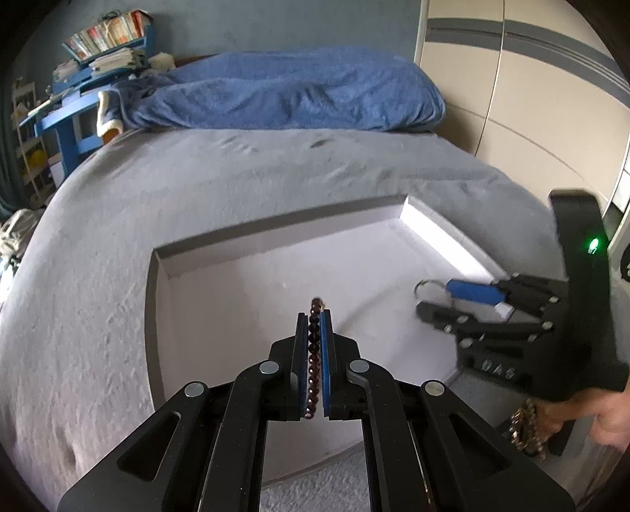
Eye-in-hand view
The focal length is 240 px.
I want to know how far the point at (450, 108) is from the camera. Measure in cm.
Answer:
125.7 centimeters
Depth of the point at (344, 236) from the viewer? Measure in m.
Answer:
0.262 meters
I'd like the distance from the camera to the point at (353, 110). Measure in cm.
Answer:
77.8 centimeters
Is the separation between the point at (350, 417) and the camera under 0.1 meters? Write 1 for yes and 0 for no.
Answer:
1
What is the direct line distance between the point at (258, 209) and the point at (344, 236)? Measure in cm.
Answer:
11.9 centimeters
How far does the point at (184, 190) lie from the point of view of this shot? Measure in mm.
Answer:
331 millimeters
